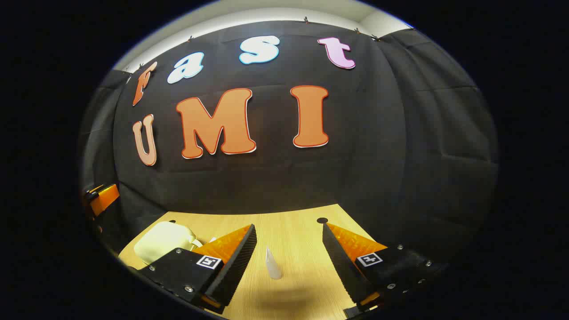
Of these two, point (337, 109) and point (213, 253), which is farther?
point (337, 109)

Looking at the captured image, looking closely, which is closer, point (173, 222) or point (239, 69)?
point (239, 69)

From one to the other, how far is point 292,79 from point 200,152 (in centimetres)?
54.1

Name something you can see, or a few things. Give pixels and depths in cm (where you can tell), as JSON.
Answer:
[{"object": "table", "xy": [294, 226], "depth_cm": 58.2}, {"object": "white skin care tube", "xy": [272, 264]}]

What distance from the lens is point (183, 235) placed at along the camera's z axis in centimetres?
32.3

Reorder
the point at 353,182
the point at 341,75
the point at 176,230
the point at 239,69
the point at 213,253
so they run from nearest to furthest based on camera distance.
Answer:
the point at 213,253 → the point at 176,230 → the point at 239,69 → the point at 341,75 → the point at 353,182

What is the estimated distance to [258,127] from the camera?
56.1 centimetres

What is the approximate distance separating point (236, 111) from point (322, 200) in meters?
0.65

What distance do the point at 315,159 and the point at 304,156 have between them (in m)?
0.06

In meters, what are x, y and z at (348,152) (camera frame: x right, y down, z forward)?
(0.314, -0.063, 0.658)

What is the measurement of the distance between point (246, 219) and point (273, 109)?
0.60m

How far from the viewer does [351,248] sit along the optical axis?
84 millimetres

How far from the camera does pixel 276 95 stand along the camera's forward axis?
52.9 cm

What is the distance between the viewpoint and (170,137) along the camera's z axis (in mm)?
510

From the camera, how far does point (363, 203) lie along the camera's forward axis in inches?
27.60

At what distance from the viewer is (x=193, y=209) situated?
65.1cm

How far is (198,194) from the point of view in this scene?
627 mm

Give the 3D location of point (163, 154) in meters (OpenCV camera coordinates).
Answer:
(-0.613, -0.052, 0.528)
